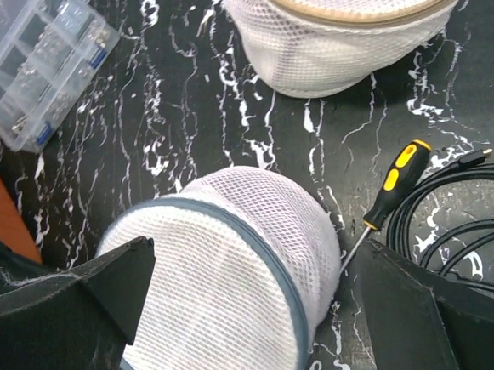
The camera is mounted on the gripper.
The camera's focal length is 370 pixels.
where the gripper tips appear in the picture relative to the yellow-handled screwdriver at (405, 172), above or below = below
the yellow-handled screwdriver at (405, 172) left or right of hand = right
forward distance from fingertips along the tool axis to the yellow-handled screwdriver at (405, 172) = 0.13 m
